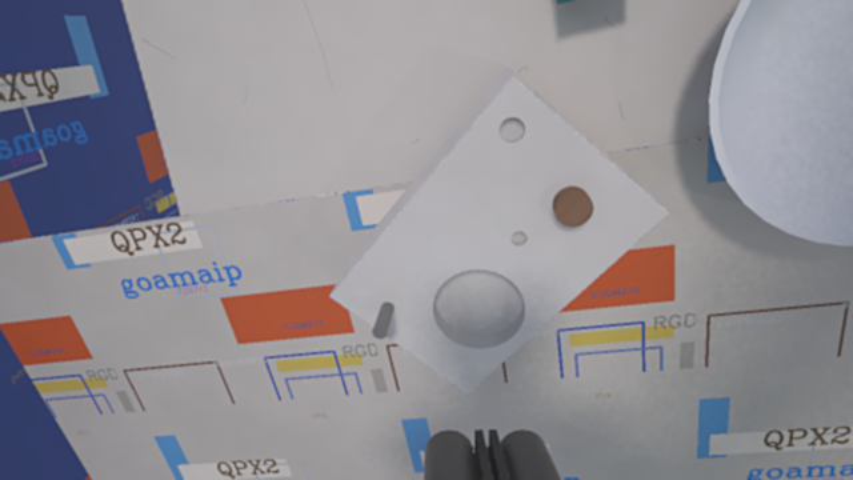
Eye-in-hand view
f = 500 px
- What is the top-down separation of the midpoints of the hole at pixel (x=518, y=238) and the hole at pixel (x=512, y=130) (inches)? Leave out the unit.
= 1.7
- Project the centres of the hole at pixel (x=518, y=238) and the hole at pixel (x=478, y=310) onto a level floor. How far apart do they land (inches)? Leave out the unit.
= 1.4
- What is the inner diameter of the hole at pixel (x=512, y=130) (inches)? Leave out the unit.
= 0.4
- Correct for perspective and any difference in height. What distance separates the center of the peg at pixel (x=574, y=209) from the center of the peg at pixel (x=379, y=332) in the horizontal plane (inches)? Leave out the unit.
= 3.4
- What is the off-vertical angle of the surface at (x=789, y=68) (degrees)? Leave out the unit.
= 90
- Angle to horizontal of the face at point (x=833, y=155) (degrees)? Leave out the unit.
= 28
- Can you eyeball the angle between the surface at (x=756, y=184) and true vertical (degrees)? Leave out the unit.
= 32
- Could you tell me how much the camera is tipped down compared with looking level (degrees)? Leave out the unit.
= 65
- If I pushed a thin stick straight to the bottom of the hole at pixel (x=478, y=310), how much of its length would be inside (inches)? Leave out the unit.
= 0.4
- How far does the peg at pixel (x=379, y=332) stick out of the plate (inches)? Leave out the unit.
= 0.7
